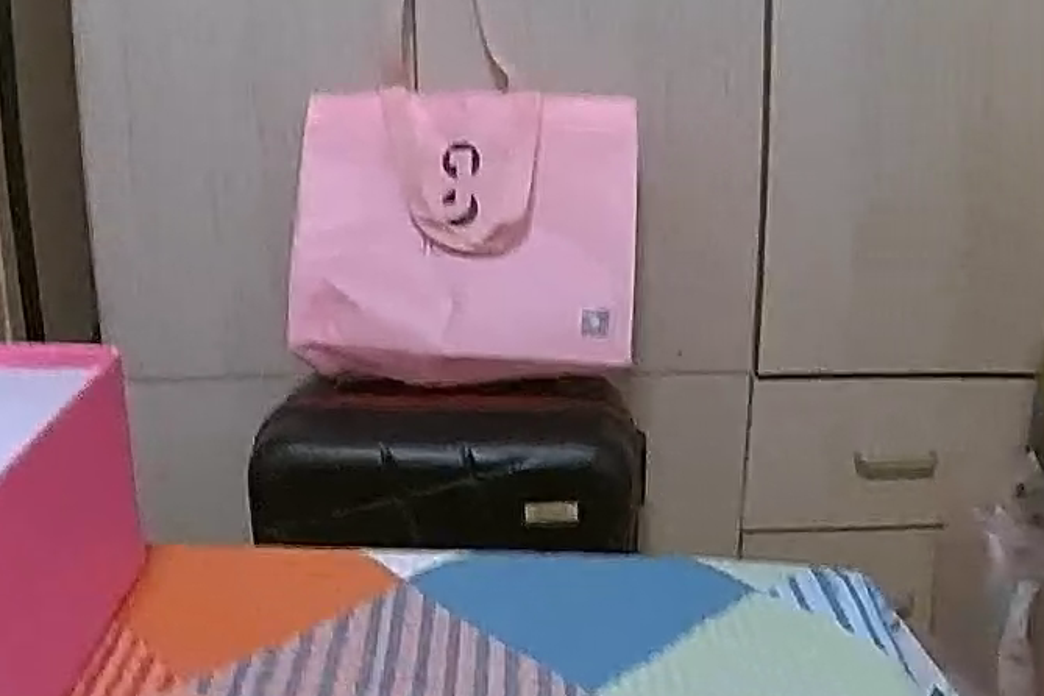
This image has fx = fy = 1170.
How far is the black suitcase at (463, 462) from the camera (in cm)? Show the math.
Physical size ~ 35.9 cm
Edge pixels: (249, 458), (645, 466)
Apparent size = sqrt((645 - 249)**2 + (466 - 458)**2) = 396 px
Depth = focal length * physical size / apparent size = 1170 * 35.9 / 396 = 106.1 cm
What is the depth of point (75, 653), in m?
0.456
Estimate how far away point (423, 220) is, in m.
1.054
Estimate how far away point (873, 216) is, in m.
1.153
